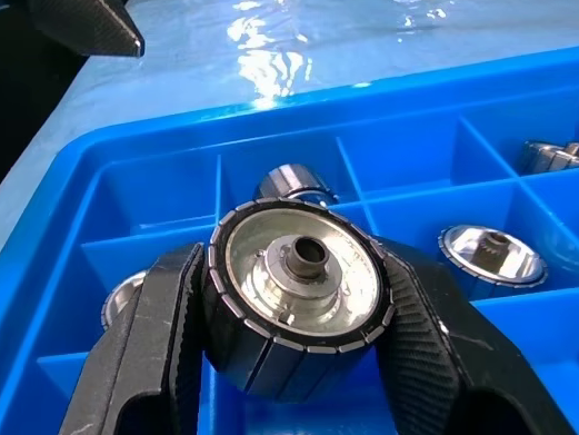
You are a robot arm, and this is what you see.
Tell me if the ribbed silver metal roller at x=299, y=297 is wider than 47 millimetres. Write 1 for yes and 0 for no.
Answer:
0
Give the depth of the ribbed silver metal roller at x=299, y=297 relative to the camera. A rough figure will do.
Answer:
It's roughly 3 inches from the lens.
